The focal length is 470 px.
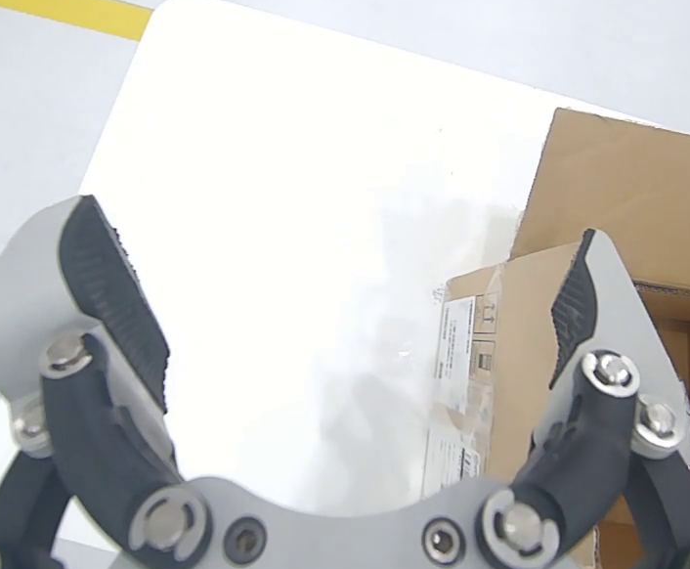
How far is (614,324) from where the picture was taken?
0.096 meters

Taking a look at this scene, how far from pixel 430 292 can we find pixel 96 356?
460 millimetres

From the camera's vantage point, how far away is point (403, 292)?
519 millimetres

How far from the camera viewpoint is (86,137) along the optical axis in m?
1.122

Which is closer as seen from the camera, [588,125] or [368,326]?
[588,125]

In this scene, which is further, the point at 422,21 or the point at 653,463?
the point at 422,21

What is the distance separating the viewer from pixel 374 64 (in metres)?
0.537

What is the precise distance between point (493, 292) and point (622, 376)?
0.303 meters

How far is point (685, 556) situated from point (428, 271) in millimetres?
456

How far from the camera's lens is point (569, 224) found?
348 mm

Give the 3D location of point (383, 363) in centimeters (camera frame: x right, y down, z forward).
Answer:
(4.1, 8.2, 51.1)

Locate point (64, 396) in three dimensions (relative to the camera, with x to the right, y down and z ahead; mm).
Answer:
(-45, 18, 78)

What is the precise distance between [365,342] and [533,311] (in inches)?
8.66

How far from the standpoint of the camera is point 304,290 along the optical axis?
19.99 inches

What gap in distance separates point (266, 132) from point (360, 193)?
128 mm

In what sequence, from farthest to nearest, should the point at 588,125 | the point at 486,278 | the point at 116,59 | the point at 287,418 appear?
the point at 116,59, the point at 287,418, the point at 486,278, the point at 588,125

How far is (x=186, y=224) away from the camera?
1.636 ft

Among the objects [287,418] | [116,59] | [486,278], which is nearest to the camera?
[486,278]

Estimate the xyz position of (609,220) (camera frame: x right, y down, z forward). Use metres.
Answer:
(0.201, -0.048, 0.346)

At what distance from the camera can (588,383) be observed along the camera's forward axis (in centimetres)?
8.4

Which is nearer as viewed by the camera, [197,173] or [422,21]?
[197,173]

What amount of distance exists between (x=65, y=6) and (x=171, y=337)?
3.884 ft

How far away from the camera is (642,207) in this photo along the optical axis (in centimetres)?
34.0
